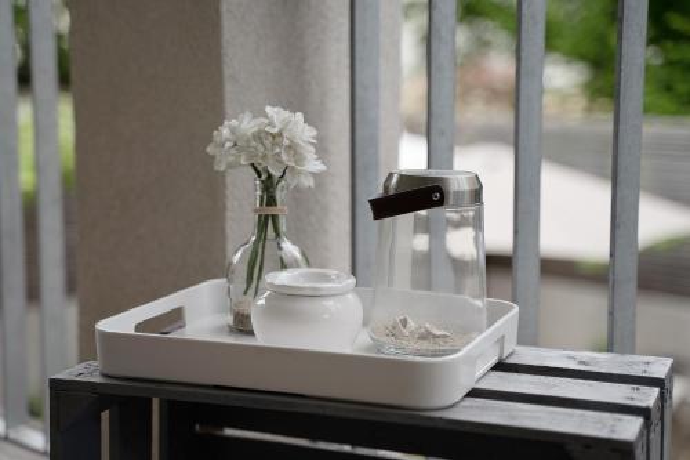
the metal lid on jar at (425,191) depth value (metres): 1.32
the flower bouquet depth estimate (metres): 1.44
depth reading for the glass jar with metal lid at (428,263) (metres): 1.38
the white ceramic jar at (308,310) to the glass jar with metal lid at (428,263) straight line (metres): 0.13
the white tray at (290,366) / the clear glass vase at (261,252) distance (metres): 0.20
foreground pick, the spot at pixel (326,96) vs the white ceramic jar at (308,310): white ceramic jar at (308,310)
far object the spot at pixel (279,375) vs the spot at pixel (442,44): spot at pixel (442,44)
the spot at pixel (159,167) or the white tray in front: white tray
